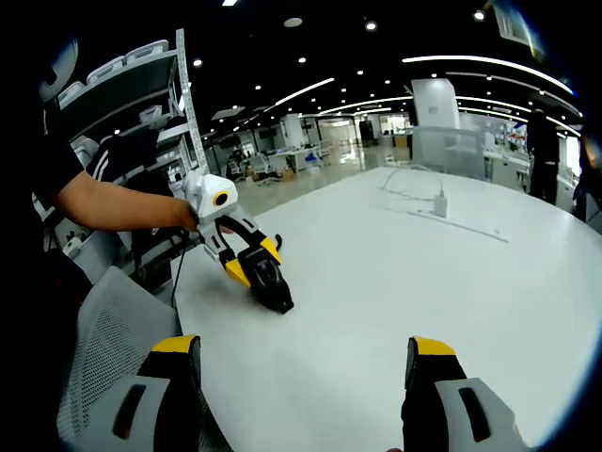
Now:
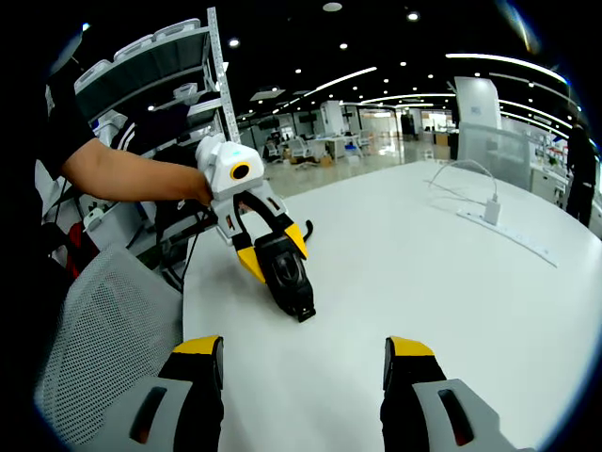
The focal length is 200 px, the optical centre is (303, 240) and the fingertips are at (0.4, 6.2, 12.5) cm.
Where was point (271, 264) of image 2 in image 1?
[254, 270]
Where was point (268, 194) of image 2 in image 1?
[242, 215]
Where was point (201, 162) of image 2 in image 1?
[188, 193]
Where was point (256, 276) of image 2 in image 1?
[242, 282]
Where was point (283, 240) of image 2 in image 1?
[260, 251]
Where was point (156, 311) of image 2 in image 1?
[157, 323]
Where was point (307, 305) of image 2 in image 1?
[286, 300]
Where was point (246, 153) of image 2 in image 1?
[226, 183]
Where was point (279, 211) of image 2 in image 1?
[254, 228]
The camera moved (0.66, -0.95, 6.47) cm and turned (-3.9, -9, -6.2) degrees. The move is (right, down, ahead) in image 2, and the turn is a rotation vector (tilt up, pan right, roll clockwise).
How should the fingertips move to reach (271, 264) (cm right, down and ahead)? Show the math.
Match in image 1: (254, 270)
Lens distortion: too large to triangulate
Depth ≈ 21.4 cm
Right of the camera = (x − centre x) × depth ÷ focal length = (271 − 303) × 21.4 ÷ 200 = -3.4 cm
Down from the camera = (y − centre y) × depth ÷ focal length = (264 − 240) × 21.4 ÷ 200 = 2.6 cm
Offset = (right, down, depth) − fingertips = (-3.4, 2.6, 21.4) − (0.4, 6.2, 12.5) = (-3.8, -3.6, 8.9) cm
Between the fingers? no
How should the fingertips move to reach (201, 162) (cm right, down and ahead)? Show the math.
Match in image 1: (188, 193)
Lens distortion: too large to triangulate
Depth ≈ 21.4 cm
Right of the camera ≈ -12.8 cm
Down from the camera ≈ -9.9 cm
Offset = (right, down, depth) − fingertips = (-12.8, -9.9, 21.4) − (0.4, 6.2, 12.5) = (-13.2, -16.1, 8.9) cm
Between the fingers? no
